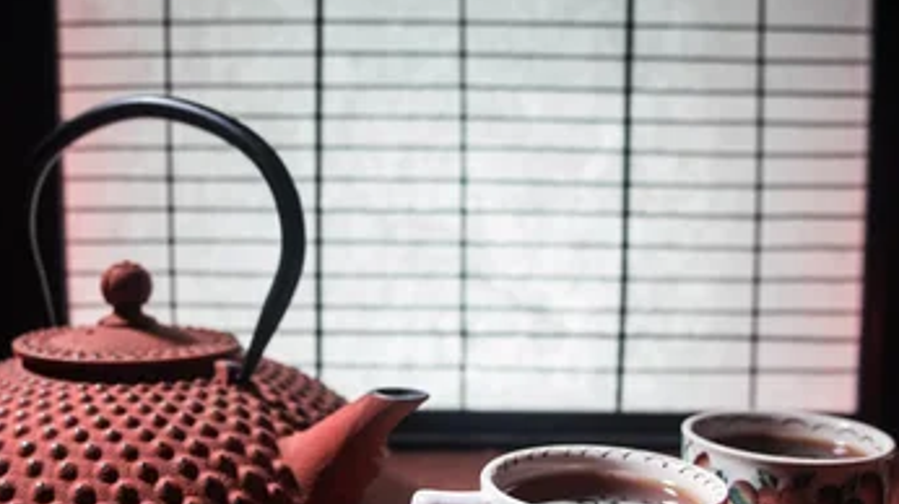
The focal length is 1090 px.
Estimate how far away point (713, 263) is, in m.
0.621
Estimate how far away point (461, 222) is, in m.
0.605
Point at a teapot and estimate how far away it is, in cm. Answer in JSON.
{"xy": [141, 414], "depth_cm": 36.7}
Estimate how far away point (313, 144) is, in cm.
59.8
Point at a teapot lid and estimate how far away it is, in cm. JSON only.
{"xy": [126, 341], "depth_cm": 39.6}
